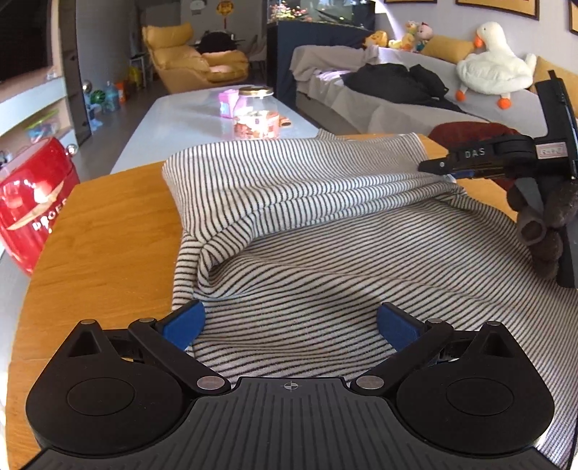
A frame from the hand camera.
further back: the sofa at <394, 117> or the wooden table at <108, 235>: sofa
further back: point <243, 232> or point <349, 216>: point <349, 216>
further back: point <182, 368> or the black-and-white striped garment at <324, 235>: black-and-white striped garment at <324, 235>
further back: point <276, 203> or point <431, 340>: point <276, 203>
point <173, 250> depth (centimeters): 19.7
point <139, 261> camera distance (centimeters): 18.8
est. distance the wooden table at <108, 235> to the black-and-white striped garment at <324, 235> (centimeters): 19.2
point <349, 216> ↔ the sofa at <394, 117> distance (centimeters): 105.4
